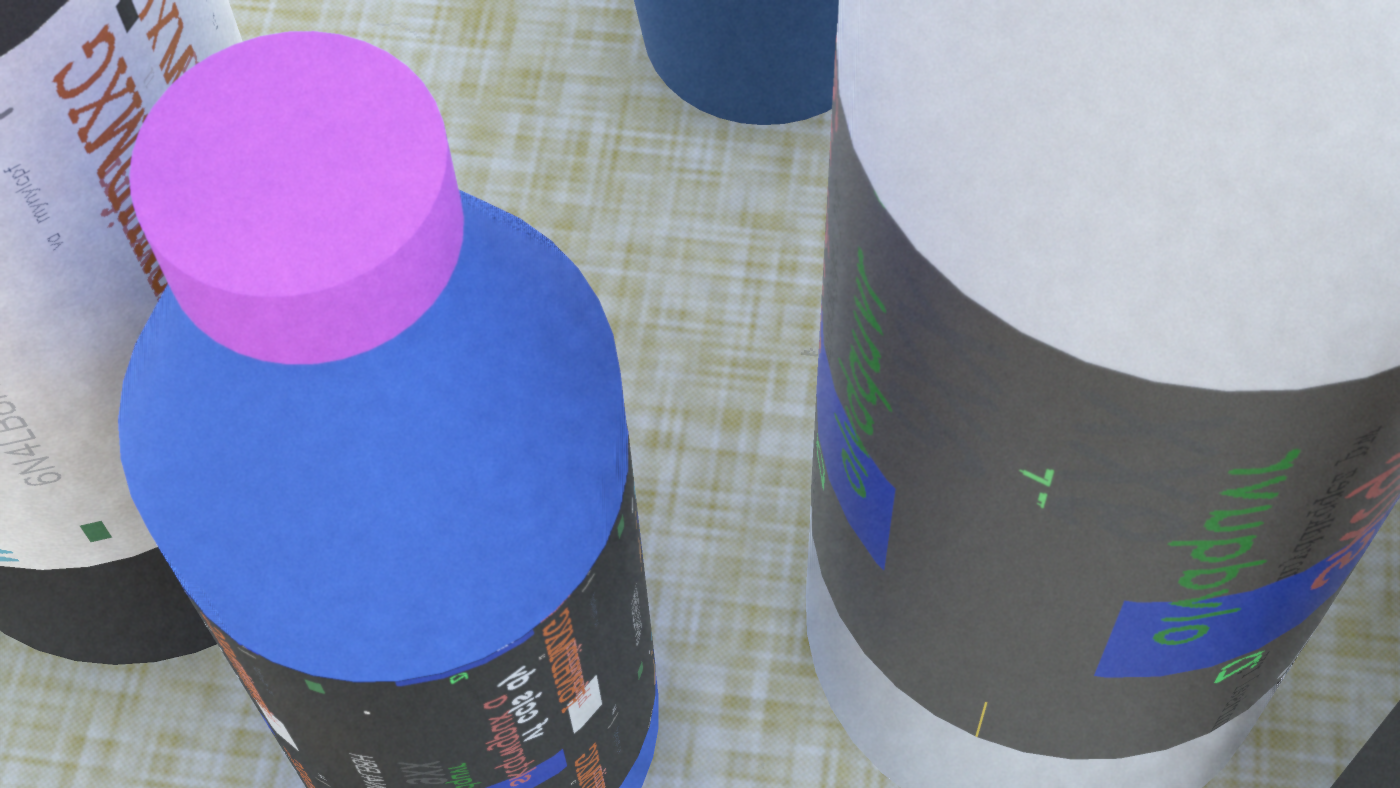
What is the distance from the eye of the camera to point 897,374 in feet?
0.759

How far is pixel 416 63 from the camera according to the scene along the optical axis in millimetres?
404

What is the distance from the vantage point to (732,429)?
36.7cm

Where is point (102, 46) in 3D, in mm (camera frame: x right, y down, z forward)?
(-65, -38, 233)

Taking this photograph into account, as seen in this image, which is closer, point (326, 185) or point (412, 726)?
point (326, 185)

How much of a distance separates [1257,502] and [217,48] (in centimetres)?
13.4

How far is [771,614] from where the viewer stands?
35.1 centimetres

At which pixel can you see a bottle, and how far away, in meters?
(383, 436), 0.218 meters

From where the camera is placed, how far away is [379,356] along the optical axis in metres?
0.213

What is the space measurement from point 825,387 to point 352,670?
0.068 m

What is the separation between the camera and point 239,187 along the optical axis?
20.2 centimetres

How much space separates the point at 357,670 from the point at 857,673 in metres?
0.095

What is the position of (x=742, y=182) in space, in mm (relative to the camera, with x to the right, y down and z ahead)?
(8, -38, 390)

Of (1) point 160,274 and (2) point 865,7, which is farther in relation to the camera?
(1) point 160,274

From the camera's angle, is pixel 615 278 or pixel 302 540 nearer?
pixel 302 540

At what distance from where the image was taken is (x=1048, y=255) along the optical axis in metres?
0.190

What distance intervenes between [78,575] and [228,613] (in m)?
0.087

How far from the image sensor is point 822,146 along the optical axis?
39.3cm
